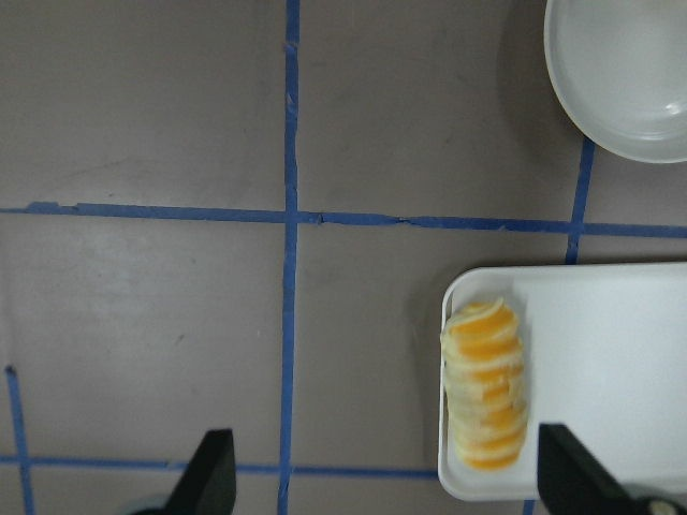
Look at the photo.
How long is the bread near x=480, y=342, as best you can tell in centimetres?
=> 14.0 cm
Is the bread near x=480, y=342 more than 9.9 cm wide, edge to edge?
=> No
Report the depth value at the plate near x=604, y=326. Measure in centimetres.
=> 43.1 cm
Say the depth of the bread near x=480, y=342. Measure in centimetres.
=> 38.8 cm
